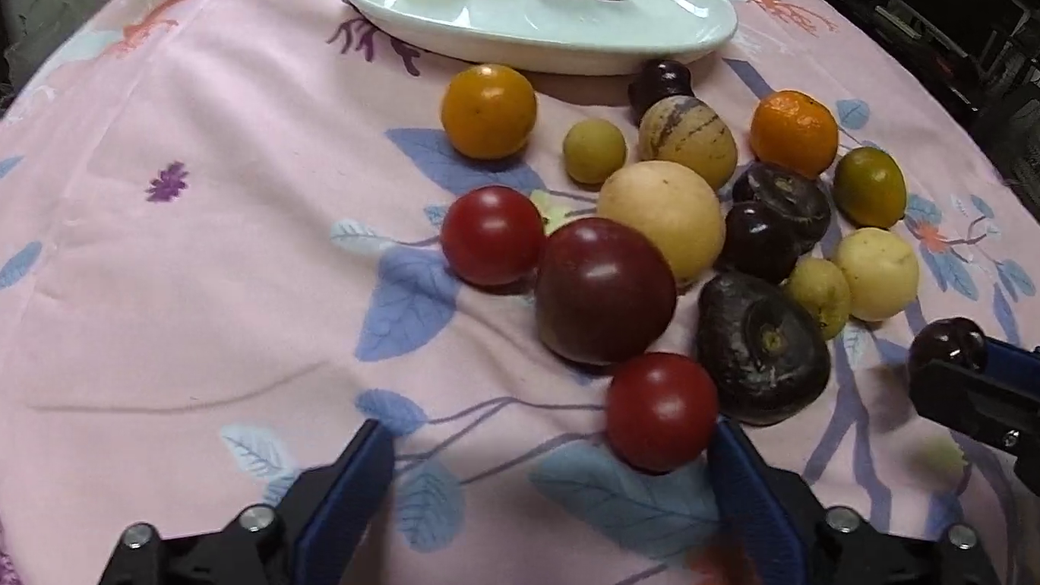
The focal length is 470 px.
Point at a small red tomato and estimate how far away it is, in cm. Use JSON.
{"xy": [661, 411], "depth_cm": 10.6}
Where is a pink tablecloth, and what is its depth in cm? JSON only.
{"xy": [169, 288], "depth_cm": 12.9}
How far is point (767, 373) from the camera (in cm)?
12.0
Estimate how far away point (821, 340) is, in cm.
12.9
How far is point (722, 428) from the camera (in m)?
0.11
